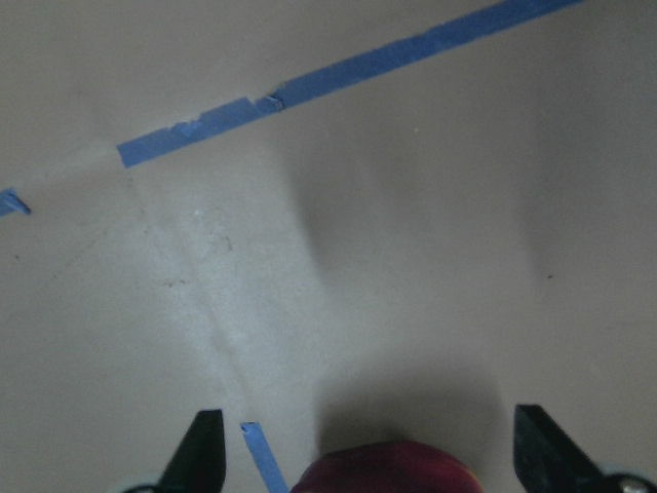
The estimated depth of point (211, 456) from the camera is 13 cm.
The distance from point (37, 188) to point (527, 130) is 21 cm.
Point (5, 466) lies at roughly 25 cm from the camera.
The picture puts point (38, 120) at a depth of 20 cm.
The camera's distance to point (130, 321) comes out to 22 cm.
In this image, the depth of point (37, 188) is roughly 21 cm.
